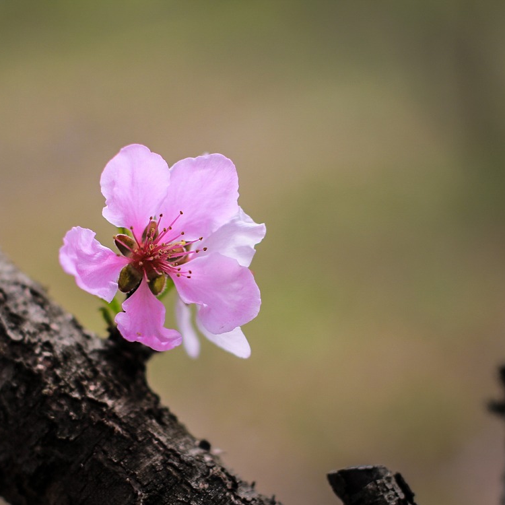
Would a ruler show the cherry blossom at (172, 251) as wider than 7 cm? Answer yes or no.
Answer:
No
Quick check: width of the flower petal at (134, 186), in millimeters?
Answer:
Approximately 13 mm
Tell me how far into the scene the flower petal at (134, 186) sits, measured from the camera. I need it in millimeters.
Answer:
Approximately 121 mm
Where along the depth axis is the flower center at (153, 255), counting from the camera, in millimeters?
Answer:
Approximately 126 mm
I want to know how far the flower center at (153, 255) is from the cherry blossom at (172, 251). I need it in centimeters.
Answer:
Approximately 0.3 cm
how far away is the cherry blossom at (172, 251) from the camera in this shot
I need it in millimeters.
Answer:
Approximately 128 mm
